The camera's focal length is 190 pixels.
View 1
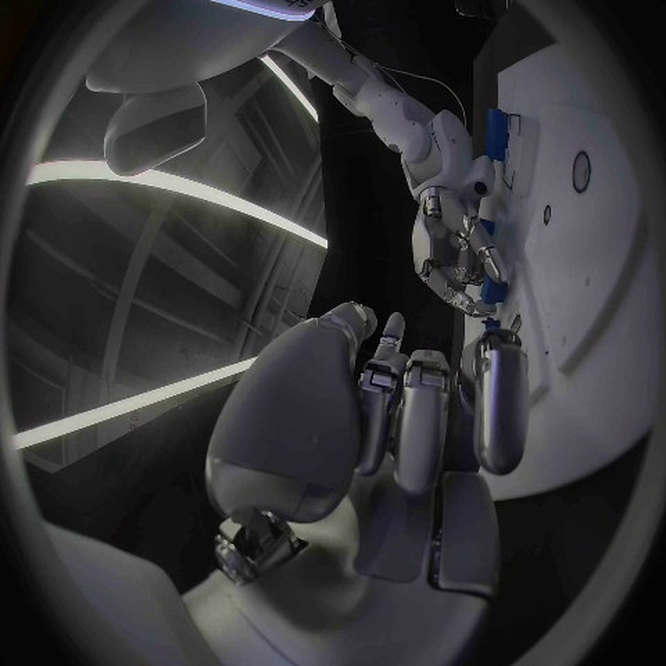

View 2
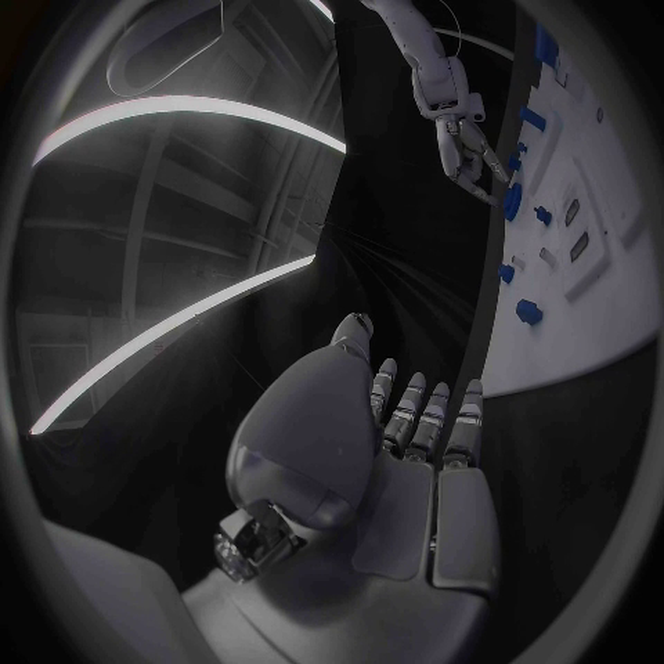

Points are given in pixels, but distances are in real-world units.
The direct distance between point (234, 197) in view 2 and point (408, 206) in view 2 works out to 2.1m.
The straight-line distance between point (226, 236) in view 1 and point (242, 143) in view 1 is 0.9m.
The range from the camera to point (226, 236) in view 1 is 2.0m.
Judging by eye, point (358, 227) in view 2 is 1.4m from the camera.
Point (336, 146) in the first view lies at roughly 1.0m from the camera.
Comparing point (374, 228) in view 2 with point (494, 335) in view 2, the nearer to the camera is point (494, 335) in view 2.
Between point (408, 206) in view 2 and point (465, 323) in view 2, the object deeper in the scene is point (408, 206) in view 2.
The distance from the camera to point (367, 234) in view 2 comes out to 1.4m.
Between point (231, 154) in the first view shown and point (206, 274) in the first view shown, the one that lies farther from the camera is point (206, 274) in the first view shown.
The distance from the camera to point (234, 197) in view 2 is 2.0m.
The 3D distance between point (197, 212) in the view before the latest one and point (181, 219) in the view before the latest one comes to 0.2m.
